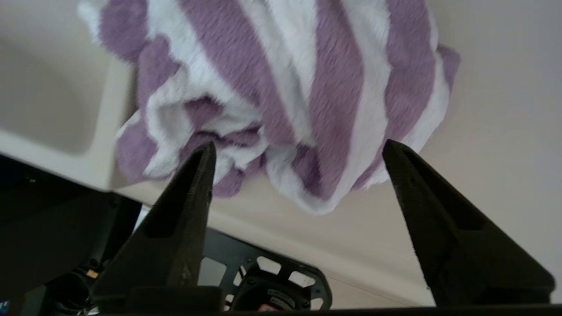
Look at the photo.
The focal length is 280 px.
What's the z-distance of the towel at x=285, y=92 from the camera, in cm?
14.2 centimetres
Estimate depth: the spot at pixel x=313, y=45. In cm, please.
13.7 centimetres
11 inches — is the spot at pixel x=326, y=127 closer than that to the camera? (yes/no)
yes
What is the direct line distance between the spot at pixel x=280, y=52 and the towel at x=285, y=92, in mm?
20 millimetres
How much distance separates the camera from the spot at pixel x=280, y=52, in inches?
5.5 inches
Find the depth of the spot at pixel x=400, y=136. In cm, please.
16.0 centimetres
